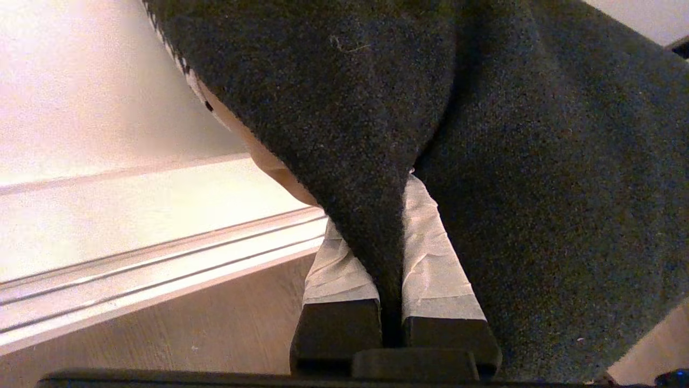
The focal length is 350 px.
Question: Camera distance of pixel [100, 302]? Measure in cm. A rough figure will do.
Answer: 61 cm

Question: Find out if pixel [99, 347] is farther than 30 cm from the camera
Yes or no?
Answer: Yes

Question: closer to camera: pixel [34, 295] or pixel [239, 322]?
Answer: Pixel [34, 295]

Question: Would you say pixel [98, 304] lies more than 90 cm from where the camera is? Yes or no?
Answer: No

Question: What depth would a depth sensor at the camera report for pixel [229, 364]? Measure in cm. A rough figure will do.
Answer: 70 cm

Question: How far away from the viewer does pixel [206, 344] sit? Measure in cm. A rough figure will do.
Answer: 70 cm

